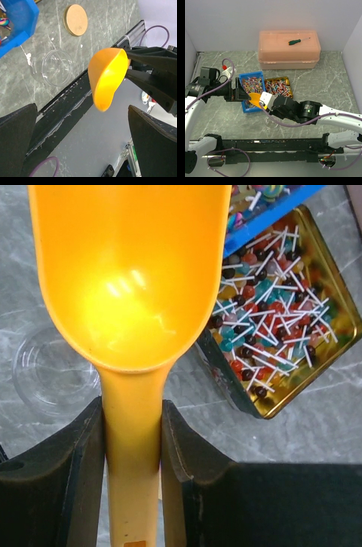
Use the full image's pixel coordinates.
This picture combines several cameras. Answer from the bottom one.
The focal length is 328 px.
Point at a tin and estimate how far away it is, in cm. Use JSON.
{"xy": [351, 328], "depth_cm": 38.7}
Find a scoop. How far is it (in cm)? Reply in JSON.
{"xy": [129, 275], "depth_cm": 11.8}
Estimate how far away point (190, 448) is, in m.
0.089
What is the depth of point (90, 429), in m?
0.104
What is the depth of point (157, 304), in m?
0.118
